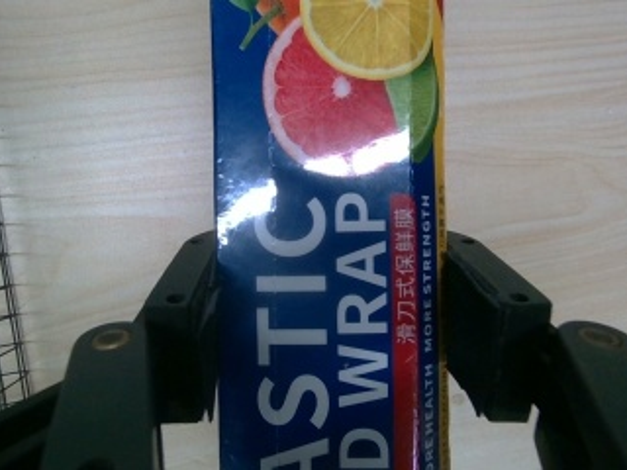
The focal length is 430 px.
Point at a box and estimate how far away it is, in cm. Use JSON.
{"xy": [330, 63], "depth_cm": 7.3}
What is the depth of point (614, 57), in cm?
21.1
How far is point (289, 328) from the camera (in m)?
0.071
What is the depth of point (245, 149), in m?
0.072
